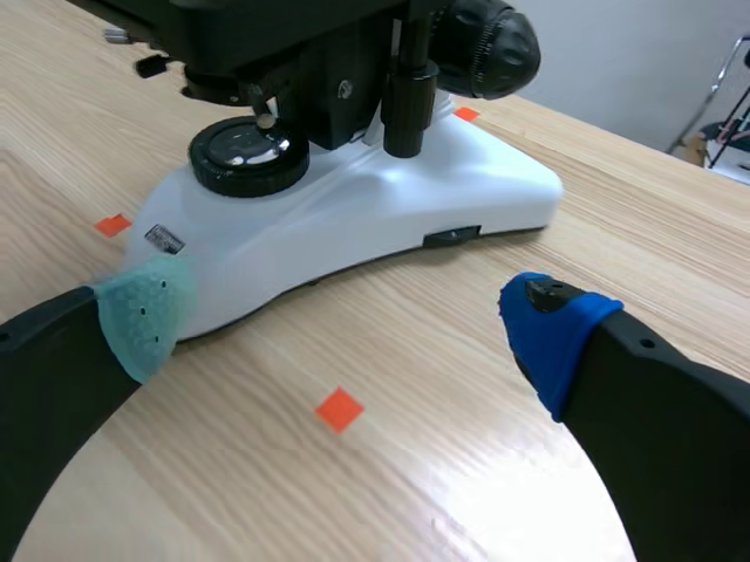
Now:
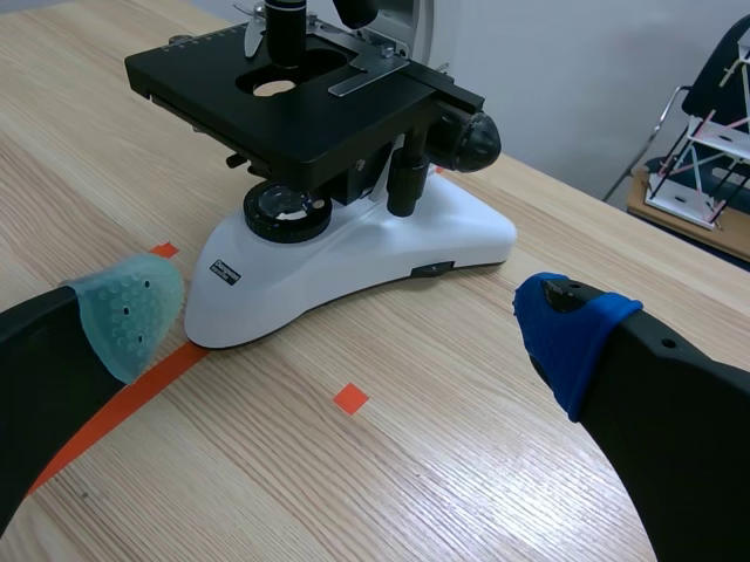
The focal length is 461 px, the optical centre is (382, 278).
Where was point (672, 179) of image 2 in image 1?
[734, 146]
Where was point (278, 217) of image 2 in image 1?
[232, 162]
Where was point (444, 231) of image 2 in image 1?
[466, 185]
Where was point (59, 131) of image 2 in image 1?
[10, 95]
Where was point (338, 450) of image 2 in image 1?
[318, 485]
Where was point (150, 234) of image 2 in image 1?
[99, 205]
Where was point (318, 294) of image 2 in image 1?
[296, 269]
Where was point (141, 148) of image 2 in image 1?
[104, 110]
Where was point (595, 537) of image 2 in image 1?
out of view
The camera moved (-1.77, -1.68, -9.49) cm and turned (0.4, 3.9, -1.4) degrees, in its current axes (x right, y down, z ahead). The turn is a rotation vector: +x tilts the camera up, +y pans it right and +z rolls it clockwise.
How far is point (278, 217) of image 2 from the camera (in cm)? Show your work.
Same point in image 1: (232, 162)
Lens distortion: small
Corrected for the turn = (232, 162) rotated by (-0.4, -3.9, 1.4) degrees = (200, 158)
Shift in x = 200 - 278 = -78 px
Pixels from centre = 200 - 382 = -182 px
Depth = (focal length · move right - pixels from centre · move ahead) / shift = (461 · (-1.77) - (-182) · (-9.49)) / (-78) = (-815.97 - 1727.18) / (-78) = -2543.15 / (-78) = 32.6 cm
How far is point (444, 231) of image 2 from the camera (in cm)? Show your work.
Same point in image 1: (466, 185)
Lens distortion: small
Corrected for the turn = (466, 185) rotated by (-0.4, -3.9, 1.4) degrees = (436, 191)
Shift in y = 191 - 231 = -40 px
Pixels from centre = 191 - 278 = -87 px
Depth = (focal length · move down - pixels from centre · move ahead) / shift = (461 · (-1.68) - (-87) · (-9.49)) / (-40) = (-774.48 - 825.63) / (-40) = -1600.11 / (-40) = 40.0 cm
